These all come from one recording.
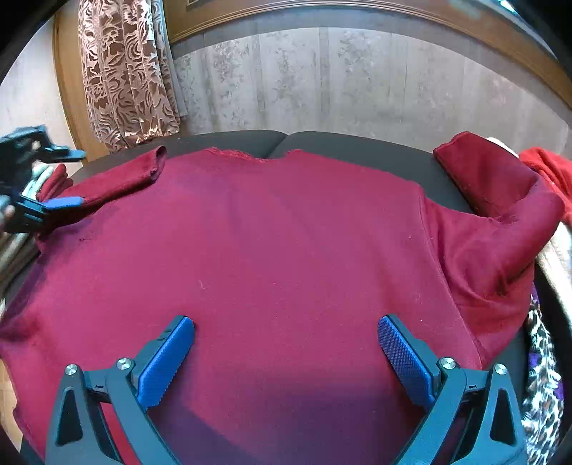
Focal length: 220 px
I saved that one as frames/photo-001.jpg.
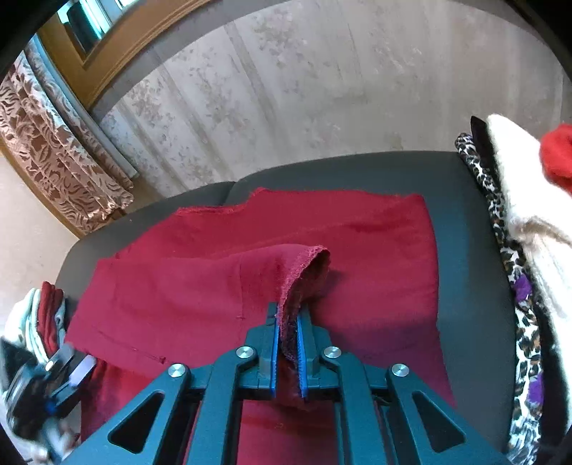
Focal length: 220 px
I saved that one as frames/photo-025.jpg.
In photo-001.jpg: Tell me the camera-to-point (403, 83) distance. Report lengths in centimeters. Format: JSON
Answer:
{"value_cm": 33.2}
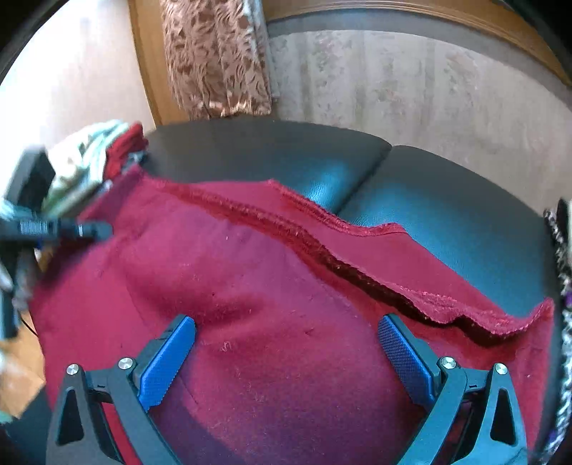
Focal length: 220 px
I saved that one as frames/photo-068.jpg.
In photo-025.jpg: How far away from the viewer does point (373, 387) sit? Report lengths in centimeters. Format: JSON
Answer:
{"value_cm": 6.2}
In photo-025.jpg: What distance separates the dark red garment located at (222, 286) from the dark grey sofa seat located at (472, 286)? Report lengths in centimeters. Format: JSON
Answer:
{"value_cm": 20.2}
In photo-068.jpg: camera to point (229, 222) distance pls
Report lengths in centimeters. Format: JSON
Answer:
{"value_cm": 16.9}
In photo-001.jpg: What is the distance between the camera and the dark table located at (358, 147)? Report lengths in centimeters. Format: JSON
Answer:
{"value_cm": 30.1}
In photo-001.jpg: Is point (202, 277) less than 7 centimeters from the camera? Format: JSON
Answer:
{"value": false}
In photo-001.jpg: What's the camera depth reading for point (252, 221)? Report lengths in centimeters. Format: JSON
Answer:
{"value_cm": 15.9}
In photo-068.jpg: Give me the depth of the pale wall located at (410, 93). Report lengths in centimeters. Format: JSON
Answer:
{"value_cm": 35.5}
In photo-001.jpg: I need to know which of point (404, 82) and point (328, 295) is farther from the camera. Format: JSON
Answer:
{"value": "point (404, 82)"}
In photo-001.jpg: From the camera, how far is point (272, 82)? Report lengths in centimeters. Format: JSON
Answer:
{"value_cm": 44.7}
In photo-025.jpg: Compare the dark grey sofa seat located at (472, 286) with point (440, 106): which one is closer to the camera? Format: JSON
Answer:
{"value": "dark grey sofa seat located at (472, 286)"}
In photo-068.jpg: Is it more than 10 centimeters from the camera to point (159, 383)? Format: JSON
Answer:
{"value": false}
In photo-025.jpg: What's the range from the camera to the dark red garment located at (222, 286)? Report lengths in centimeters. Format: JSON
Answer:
{"value_cm": 16.5}
